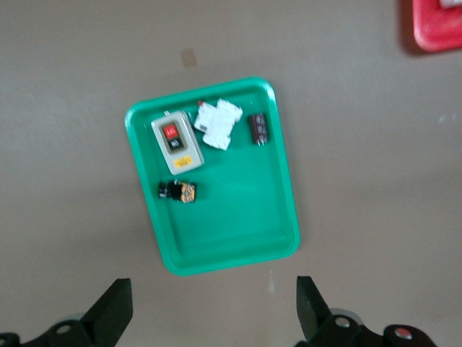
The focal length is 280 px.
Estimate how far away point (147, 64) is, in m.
0.483
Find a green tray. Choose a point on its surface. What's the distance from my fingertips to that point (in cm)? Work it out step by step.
Where the fingertips would meet: at (215, 282), depth ≈ 16.4 cm
Green tray: at (216, 246), depth ≈ 55.4 cm
Forward = object depth - fingertip depth = 55.4 - 16.4 = 39.0 cm
Right of the fingertips ≈ -2.2 cm
Down from the fingertips ≈ 7.7 cm
Distance = sqrt(forward^2 + right^2 + down^2) = sqrt(39.0^2 + (-2.2)^2 + 7.7^2) = 39.8 cm
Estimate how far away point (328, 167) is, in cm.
51.8
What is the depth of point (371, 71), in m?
0.482
